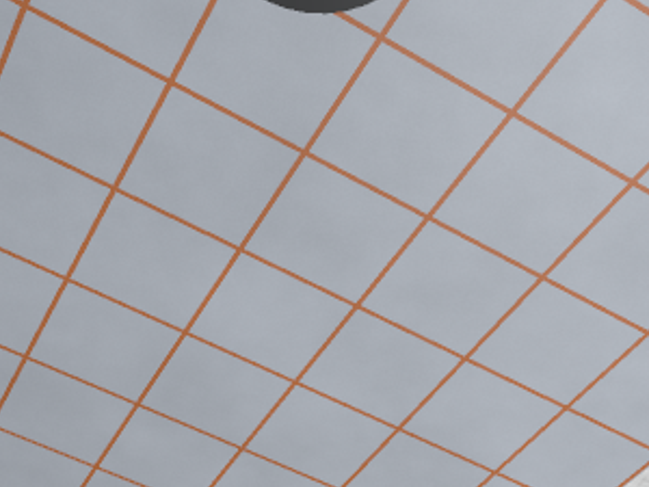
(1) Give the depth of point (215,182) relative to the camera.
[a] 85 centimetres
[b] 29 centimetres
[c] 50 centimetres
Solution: [b] 29 centimetres
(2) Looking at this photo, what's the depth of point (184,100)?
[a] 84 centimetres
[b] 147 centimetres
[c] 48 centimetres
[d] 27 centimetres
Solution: [d] 27 centimetres
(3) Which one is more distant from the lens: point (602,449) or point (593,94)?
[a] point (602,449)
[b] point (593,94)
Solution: [a] point (602,449)
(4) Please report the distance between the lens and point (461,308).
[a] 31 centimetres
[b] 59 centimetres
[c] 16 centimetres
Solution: [a] 31 centimetres
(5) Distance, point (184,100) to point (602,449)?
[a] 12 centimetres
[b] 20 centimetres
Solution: [b] 20 centimetres
